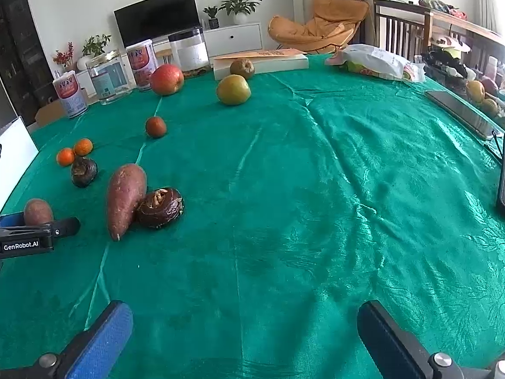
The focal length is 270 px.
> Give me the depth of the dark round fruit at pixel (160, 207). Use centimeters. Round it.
22 centimeters
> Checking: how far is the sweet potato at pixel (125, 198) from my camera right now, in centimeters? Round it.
23 centimeters
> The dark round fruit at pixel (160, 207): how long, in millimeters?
49 millimeters
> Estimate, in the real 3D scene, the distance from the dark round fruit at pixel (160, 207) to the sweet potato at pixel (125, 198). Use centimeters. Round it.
4 centimeters
